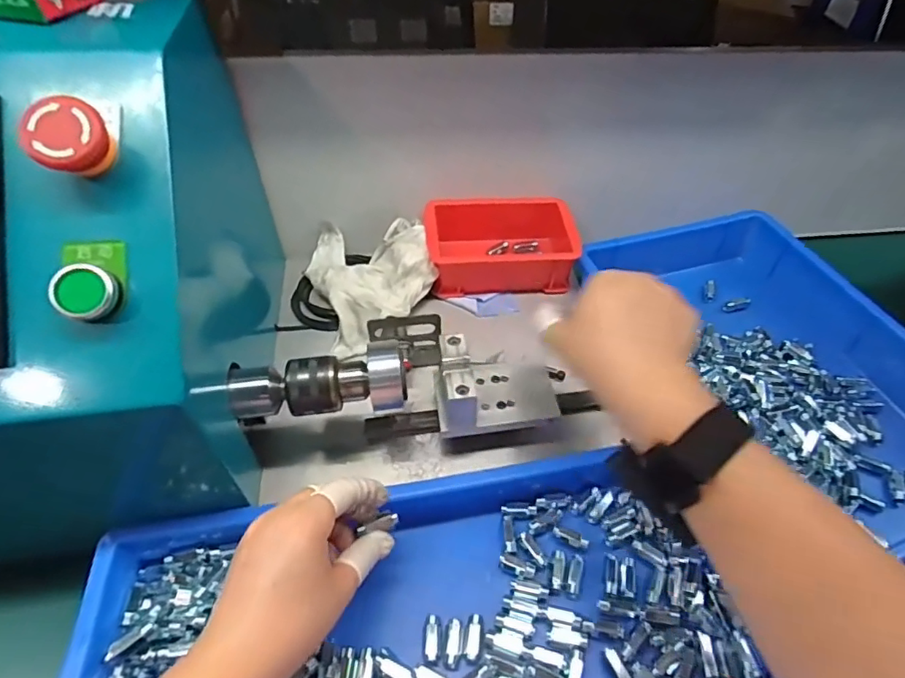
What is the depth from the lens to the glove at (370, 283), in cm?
53.3
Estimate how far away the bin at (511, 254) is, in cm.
56.3
